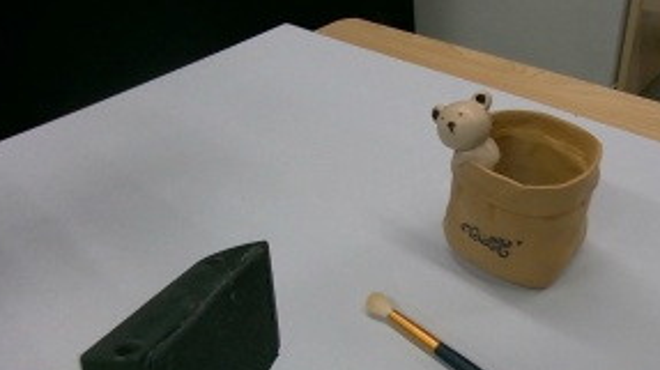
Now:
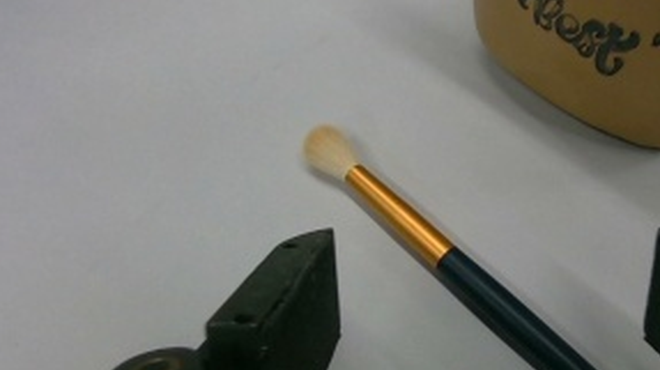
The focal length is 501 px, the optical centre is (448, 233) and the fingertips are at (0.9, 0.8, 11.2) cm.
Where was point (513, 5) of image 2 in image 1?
[460, 231]
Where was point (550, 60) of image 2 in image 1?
[480, 253]
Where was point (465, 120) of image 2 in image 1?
[444, 284]
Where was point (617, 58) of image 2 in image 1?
[505, 250]
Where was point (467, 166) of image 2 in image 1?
[447, 306]
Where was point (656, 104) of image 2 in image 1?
[529, 268]
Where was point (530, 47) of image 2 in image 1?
[470, 248]
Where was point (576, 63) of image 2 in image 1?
[490, 253]
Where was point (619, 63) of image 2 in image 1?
[507, 252]
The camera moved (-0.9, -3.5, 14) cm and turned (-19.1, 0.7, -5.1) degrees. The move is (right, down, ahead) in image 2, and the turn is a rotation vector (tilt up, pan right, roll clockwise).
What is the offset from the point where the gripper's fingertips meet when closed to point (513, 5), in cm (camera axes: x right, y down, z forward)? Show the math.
Match in image 1: (460, 231)
Lens distortion: small
With the camera's turn undone = (460, 231) rotated by (19.1, -0.7, 5.1) degrees = (462, 58)
Parallax in y = 58 - 5 = 53 px
Pixels from centre = 58 - 233 = -175 px
Depth = (focal length * move down - pixels from centre * move ahead) / parallax = (501 * (-3.5) - (-175) * 14) / 53 = (-1753.5 - (-2450)) / 53 = 696.5 / 53 = 13.1 cm
Right of the camera = (x - centre x) * depth / focal length = (513 - 448) * 13.1 / 501 = 1.7 cm
Down from the camera = (y - centre y) * depth / focal length = (5 - 233) * 13.1 / 501 = -6.0 cm
Offset = (right, down, depth) - fingertips = (1.7, -6.0, 13.1) - (0.9, 0.8, 11.2) = (0.8, -6.8, 1.9) cm
Between the fingers? no
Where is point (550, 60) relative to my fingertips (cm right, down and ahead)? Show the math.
Match in image 1: (480, 253)
Lens distortion: small
With the camera's turn undone = (480, 253) rotated by (19.1, -0.7, 5.1) degrees = (481, 85)
Parallax in x = 481 - 550 = -69 px
Pixels from centre = 481 - 448 = 33 px
Depth = (focal length * move right - pixels from centre * move ahead) / parallax = (501 * (-0.9) - 33 * 14) / (-69) = (-450.9 - 462) / (-69) = -912.9 / (-69) = 13.2 cm
Right of the camera = (x - centre x) * depth / focal length = (550 - 448) * 13.2 / 501 = 2.7 cm
Down from the camera = (y - centre y) * depth / focal length = (60 - 233) * 13.2 / 501 = -4.6 cm
Offset = (right, down, depth) - fingertips = (2.7, -4.6, 13.2) - (0.9, 0.8, 11.2) = (1.8, -5.4, 2.0) cm
Between the fingers? no
